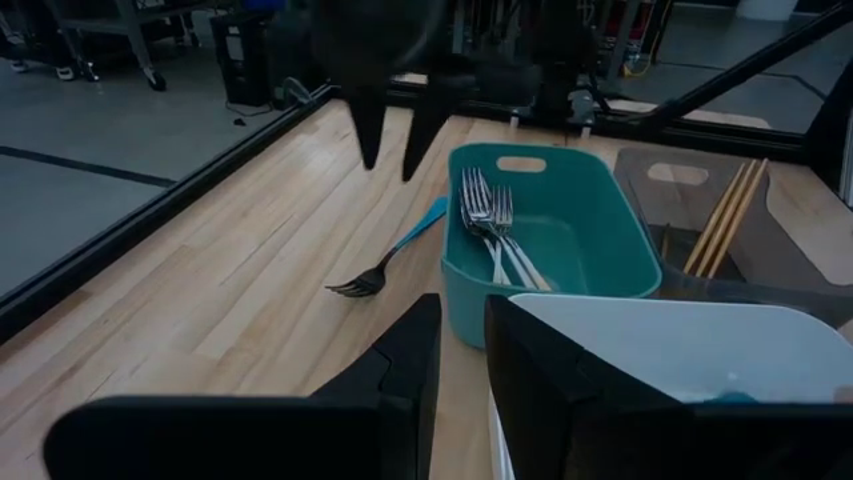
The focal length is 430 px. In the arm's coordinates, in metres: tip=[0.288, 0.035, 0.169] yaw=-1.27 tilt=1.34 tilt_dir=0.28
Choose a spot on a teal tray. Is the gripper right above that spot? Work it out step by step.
Teal tray: at (581, 239)
Where the gripper would land: below the picture
Offset right in the picture ≈ 0.149 m
Offset up in the picture ≈ 0.277 m
Picture right, in the arm's axes = (cos(yaw), sin(yaw)) = (cos(-1.27), sin(-1.27)) = (0.296, -0.955)
Picture up, in the arm's axes = (-sin(yaw), cos(yaw)) = (0.955, 0.296)
Move = offset right × picture right + offset up × picture up = 0.149 × (0.296, -0.955) + 0.277 × (0.955, 0.296) = (0.309, -0.060) m
Target = tip + move = (0.288, 0.035) + (0.309, -0.060) = (0.597, -0.025) m
Distance to move = √(0.309² + (-0.060)²) = 0.315 m
Lined up (within 0.02 m)? 0.315 ≥ 0.02, so no
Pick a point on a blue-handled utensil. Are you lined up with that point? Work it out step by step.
Blue-handled utensil: at (365, 286)
Where the gripper would land: below the picture
Offset right in the picture ≈ -0.056 m
Offset up in the picture ≈ 0.210 m
Picture right, in the arm's axes = (cos(yaw), sin(yaw)) = (cos(-1.27), sin(-1.27)) = (0.296, -0.955)
Picture up, in the arm's axes = (-sin(yaw), cos(yaw)) = (0.955, 0.296)
Move = offset right × picture right + offset up × picture up = -0.056 × (0.296, -0.955) + 0.210 × (0.955, 0.296) = (0.184, 0.116) m
Target = tip + move = (0.288, 0.035) + (0.184, 0.116) = (0.472, 0.151) m
Distance to move = √(0.184² + 0.116²) = 0.218 m
Lined up (within 0.02 m)? 0.218 ≥ 0.02, so no
